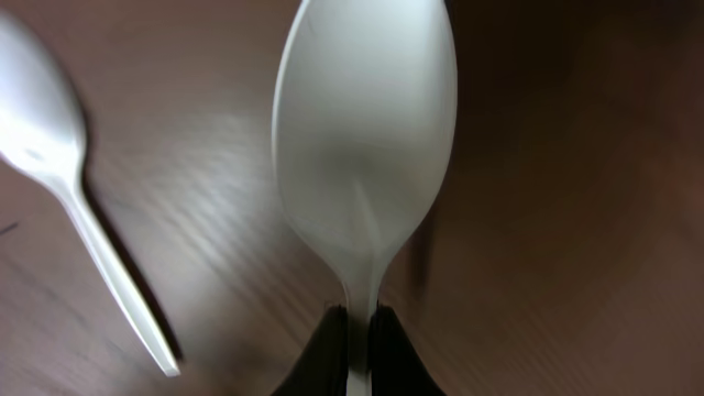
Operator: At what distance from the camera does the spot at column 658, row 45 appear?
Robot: ~15.1 centimetres
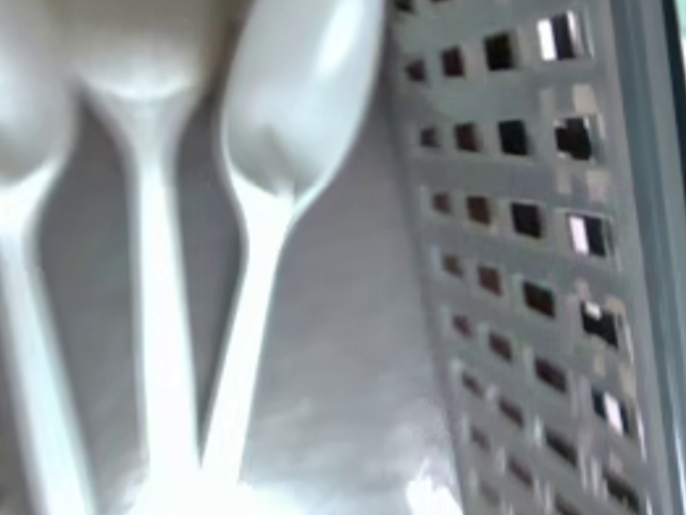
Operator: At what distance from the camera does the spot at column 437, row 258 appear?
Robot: ~19.1 centimetres
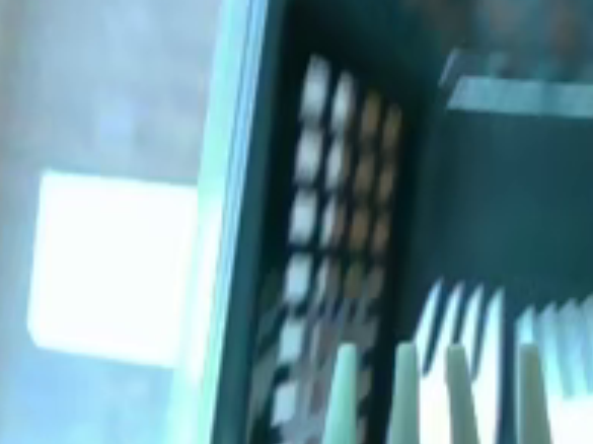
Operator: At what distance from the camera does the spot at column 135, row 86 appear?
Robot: ~28.6 centimetres
